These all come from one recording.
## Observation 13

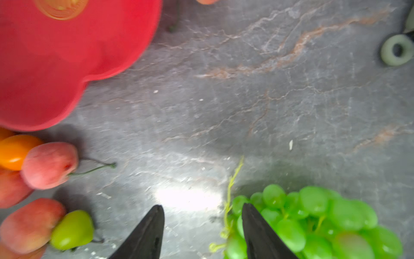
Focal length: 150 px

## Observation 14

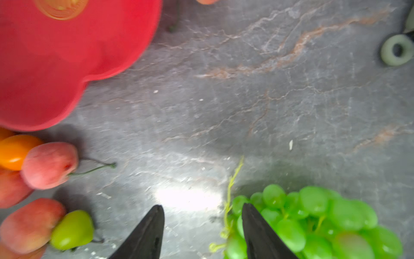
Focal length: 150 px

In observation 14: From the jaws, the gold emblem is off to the left as seen in the photo.
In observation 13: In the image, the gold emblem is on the left.
